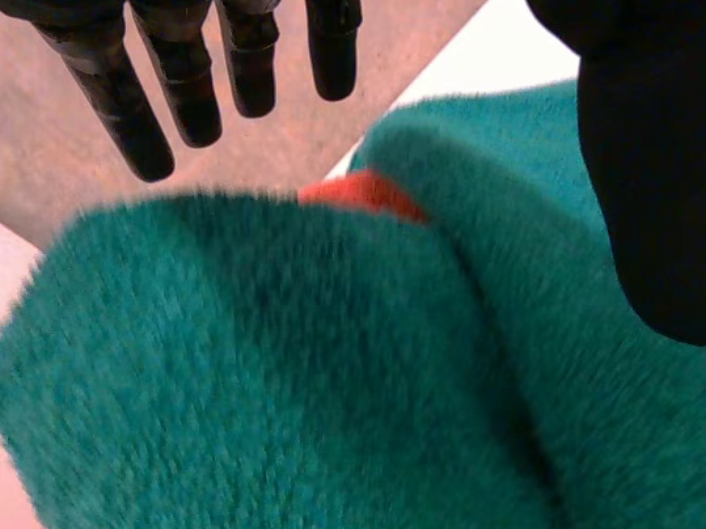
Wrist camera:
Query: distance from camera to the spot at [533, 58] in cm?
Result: It's roughly 41.8 centimeters from the lens.
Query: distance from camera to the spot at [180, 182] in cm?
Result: It's roughly 57.0 centimeters from the lens.
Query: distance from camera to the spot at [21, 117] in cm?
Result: It's roughly 50.7 centimeters from the lens.
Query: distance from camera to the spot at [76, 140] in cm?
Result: It's roughly 52.8 centimeters from the lens.
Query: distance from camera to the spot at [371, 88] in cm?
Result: It's roughly 60.4 centimeters from the lens.
